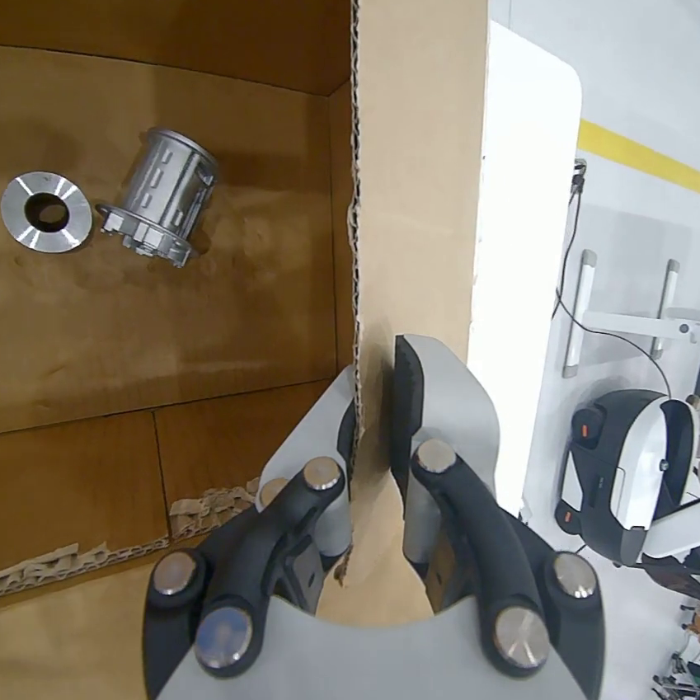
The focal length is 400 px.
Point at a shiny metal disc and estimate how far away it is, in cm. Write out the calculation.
Pixel: (45, 212)
Endpoints: (46, 171), (46, 252)
Apparent size = 252 - 171 = 81 px
Actual size: about 4.5 cm
Distance = focal length * actual size / apparent size = 400 * 4.5 / 81 = 22.2 cm
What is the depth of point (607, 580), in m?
1.947
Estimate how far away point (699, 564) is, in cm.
158.0
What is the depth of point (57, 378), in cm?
24.2
